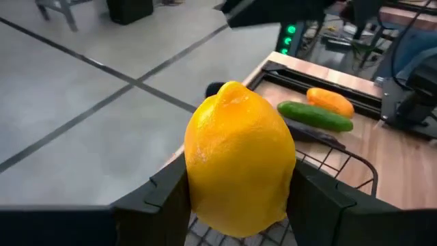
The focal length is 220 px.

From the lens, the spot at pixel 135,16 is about 3.15 m away.
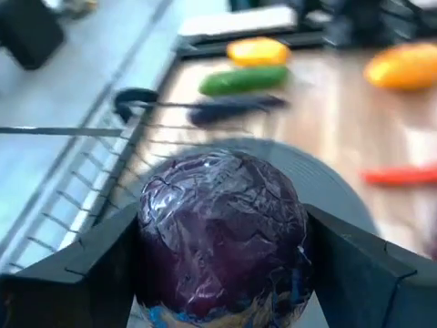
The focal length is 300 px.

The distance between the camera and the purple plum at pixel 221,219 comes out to 0.08 m.
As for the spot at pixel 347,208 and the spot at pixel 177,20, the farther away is the spot at pixel 177,20.
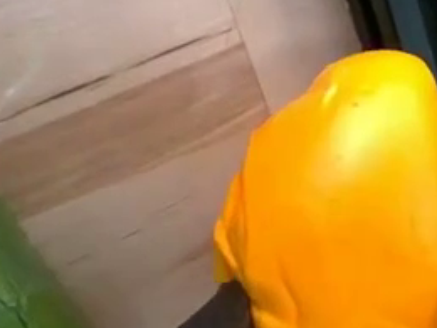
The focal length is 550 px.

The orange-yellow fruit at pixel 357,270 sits 0.09 m from the camera.
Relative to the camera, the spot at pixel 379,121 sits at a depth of 0.09 m.
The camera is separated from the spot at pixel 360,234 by 0.09 m.
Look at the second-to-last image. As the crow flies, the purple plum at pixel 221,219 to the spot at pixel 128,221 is 0.03 m.
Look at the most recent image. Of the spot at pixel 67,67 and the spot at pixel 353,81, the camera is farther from the spot at pixel 67,67.
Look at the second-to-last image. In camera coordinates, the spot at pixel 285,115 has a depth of 0.48 m.
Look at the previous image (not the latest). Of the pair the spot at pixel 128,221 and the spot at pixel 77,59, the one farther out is the spot at pixel 77,59.
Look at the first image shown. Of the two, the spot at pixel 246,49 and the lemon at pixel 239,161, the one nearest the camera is the lemon at pixel 239,161.
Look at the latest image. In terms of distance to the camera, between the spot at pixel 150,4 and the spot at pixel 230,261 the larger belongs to the spot at pixel 150,4.
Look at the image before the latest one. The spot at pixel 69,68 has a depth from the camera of 2.82 m.
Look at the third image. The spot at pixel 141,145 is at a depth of 0.13 m.
